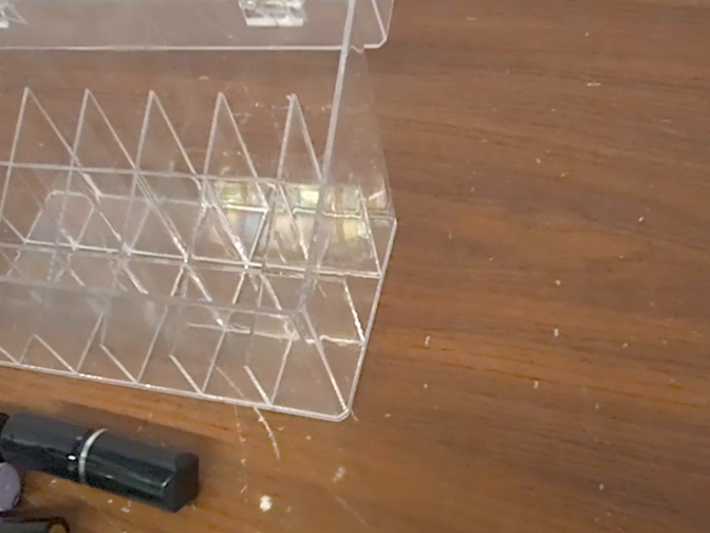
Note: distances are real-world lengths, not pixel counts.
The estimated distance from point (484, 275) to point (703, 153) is 104 mm.
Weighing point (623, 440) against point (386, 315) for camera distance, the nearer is point (623, 440).
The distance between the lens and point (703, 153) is 309 mm.
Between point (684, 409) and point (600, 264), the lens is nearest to point (684, 409).
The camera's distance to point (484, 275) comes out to 290 mm.
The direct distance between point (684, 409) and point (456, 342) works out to 80 mm.
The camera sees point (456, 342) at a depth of 273 mm.
